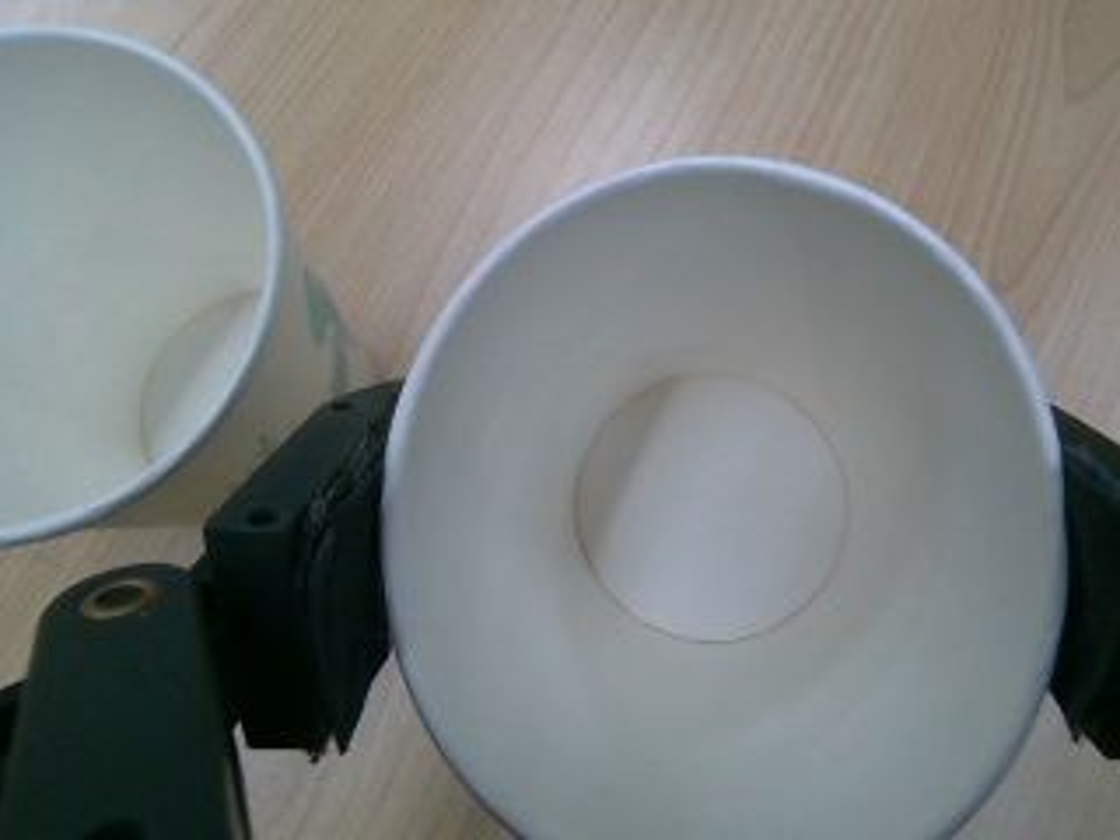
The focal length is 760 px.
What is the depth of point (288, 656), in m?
0.070
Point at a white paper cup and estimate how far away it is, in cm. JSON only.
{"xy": [722, 516], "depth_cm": 13.5}
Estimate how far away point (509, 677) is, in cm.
9.0
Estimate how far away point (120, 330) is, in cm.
16.3
